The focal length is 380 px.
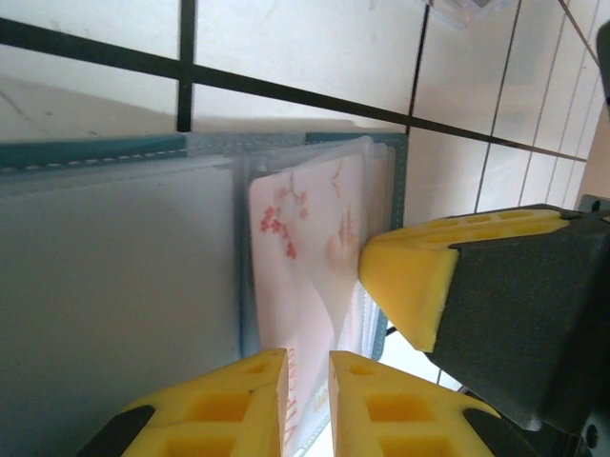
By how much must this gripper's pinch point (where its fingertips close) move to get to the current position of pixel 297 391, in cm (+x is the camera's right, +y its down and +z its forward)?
(-0.3, 1.7, 2.5)

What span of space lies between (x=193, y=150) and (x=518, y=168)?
27.0cm

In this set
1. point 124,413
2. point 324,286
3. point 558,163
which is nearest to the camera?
point 124,413

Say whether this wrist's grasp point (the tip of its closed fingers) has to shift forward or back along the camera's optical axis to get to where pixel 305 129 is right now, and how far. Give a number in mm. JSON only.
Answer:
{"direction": "forward", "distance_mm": 19}

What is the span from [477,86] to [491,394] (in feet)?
0.502

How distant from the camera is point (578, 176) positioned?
1.570ft

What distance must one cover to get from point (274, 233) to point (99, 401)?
2.12 inches

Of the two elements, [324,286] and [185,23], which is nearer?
[185,23]

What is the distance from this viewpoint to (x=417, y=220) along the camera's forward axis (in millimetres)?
180

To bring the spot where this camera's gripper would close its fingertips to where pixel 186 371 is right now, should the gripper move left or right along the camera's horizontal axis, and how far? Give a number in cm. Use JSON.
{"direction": "left", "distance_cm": 3.1}

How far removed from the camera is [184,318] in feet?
0.301

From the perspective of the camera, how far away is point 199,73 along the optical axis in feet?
0.278

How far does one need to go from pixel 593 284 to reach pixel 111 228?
113 millimetres

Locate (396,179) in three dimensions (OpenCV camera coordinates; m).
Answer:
(0.038, -0.021, 0.153)

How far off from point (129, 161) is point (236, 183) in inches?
1.04

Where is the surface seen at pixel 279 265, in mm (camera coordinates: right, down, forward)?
(-6, 9, 99)

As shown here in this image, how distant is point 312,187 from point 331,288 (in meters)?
0.036

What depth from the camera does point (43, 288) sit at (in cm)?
7.0

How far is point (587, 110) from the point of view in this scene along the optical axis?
419mm

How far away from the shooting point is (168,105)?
81 millimetres

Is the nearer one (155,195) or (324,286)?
(155,195)

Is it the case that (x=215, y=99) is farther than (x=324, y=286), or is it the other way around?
(x=324, y=286)

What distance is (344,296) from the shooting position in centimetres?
13.1

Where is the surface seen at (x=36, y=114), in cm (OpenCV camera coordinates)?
(-4.7, -2.0, 6.5)

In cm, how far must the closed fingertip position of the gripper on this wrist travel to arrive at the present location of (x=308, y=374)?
3.0

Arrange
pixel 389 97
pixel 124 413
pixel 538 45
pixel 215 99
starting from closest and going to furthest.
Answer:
pixel 124 413 < pixel 215 99 < pixel 389 97 < pixel 538 45

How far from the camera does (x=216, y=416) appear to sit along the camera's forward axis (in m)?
0.072
